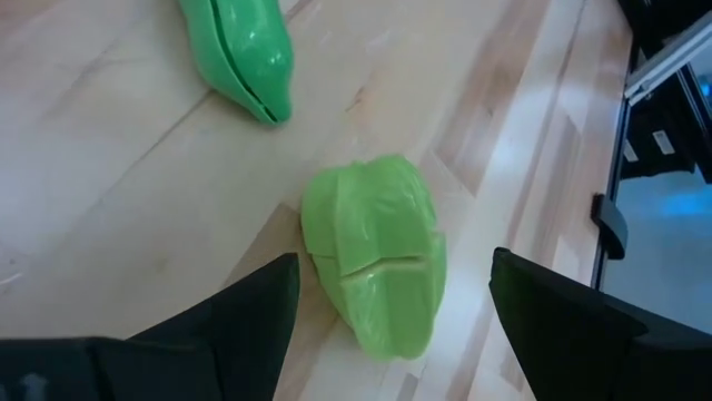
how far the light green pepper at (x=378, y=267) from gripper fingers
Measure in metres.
0.006 m
